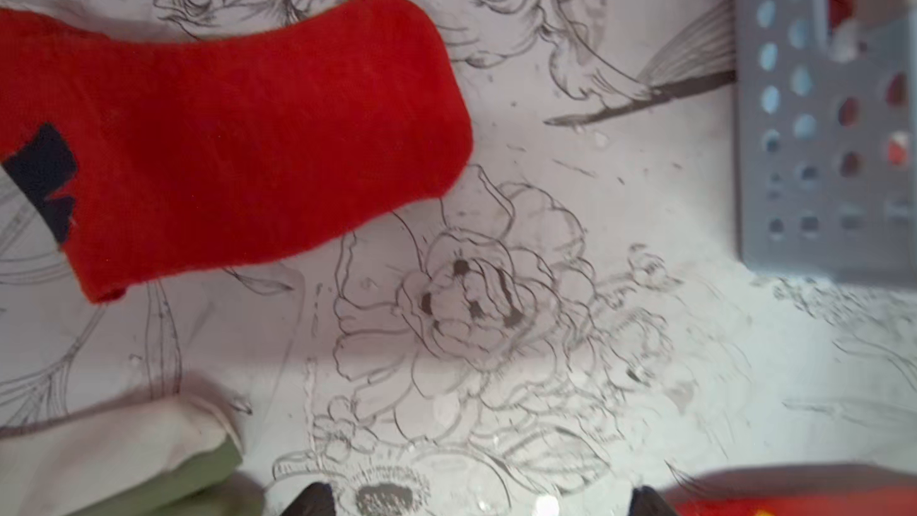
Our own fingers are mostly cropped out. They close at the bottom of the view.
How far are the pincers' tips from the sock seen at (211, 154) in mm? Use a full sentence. From the end effector fingertips to the sock seen at (211, 154) it is 144 mm.
